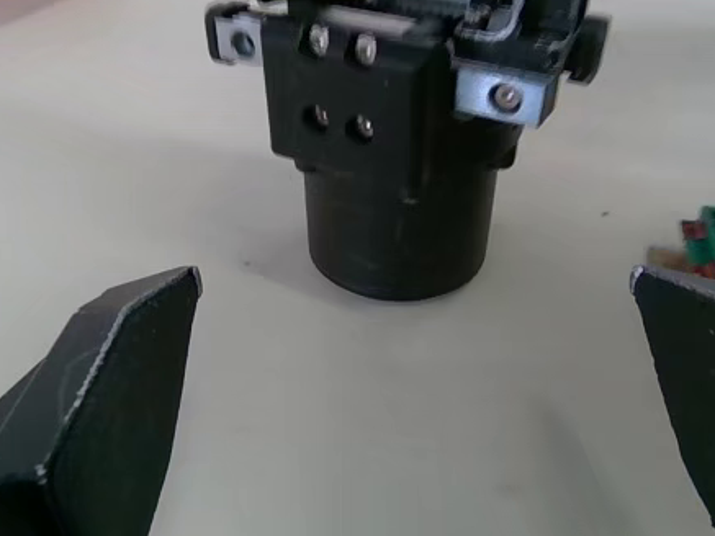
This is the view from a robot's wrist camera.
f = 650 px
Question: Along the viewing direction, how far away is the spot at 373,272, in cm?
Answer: 15.3

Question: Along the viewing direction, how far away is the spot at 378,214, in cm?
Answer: 14.2

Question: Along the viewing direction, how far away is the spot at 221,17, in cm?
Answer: 13.3

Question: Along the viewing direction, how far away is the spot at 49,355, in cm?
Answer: 7.0

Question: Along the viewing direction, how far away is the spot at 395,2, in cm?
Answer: 14.2

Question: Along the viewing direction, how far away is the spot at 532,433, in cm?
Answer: 12.9

